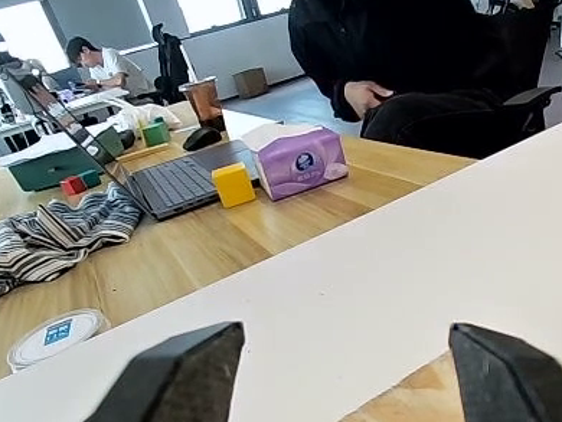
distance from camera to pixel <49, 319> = 17.4 in.
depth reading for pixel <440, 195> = 17.2 in.
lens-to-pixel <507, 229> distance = 13.7 in.
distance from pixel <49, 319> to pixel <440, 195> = 15.9 in.
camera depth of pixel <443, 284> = 12.0 in.
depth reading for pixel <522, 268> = 11.7 in.
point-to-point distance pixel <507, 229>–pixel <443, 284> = 3.5 in.
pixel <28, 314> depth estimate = 18.3 in.
